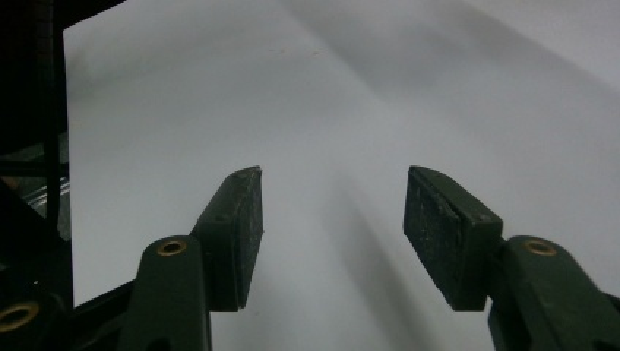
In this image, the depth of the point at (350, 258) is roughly 14 cm.
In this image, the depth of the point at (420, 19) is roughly 22 cm.
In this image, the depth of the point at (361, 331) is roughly 12 cm.
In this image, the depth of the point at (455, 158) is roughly 16 cm.
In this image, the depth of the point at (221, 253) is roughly 7 cm.
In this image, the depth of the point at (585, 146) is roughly 15 cm.
